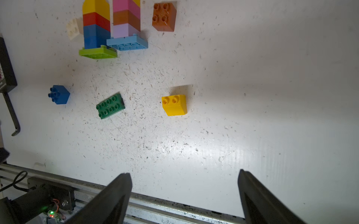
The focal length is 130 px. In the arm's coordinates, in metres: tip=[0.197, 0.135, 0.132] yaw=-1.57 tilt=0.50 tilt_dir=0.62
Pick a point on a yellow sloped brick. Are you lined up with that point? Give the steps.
Yellow sloped brick: at (174, 105)
Going straight down, the gripper lands at: (205, 136)
Gap right in the picture ≈ -0.045 m
Gap up in the picture ≈ 0.051 m
Picture right, in the arm's axes = (cos(yaw), sin(yaw)) = (cos(-1.57), sin(-1.57)) = (0.001, -1.000)
Picture up, in the arm's axes = (-sin(yaw), cos(yaw)) = (1.000, 0.001)
Move = gap right · picture right + gap up · picture up = -0.045 · (0.001, -1.000) + 0.051 · (1.000, 0.001) = (0.051, 0.045) m
Goal = tip + move = (0.197, 0.135) + (0.051, 0.045) = (0.248, 0.180) m
Distance to move = √(0.051² + 0.045²) = 0.068 m
Lined up (within 0.02 m)? 0.068 ≥ 0.02, so no
